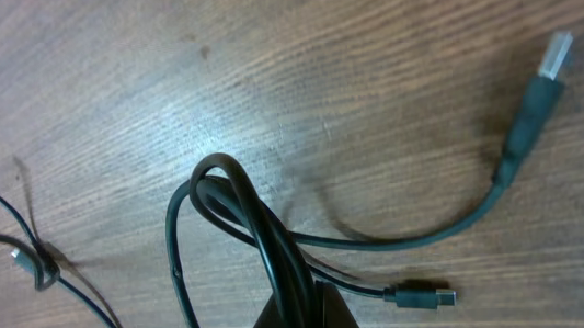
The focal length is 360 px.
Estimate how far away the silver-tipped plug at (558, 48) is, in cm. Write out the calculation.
Physical size ≈ 1.5 cm
Endpoints: (546, 77), (565, 32)
Apparent size = √((565 - 546)² + (77 - 32)²) = 49 px
Depth = focal length · physical size / apparent size = 360 · 1.5 / 49 = 11.0 cm
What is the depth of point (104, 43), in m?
0.20
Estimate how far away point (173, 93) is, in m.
0.18
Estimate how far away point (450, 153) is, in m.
0.13
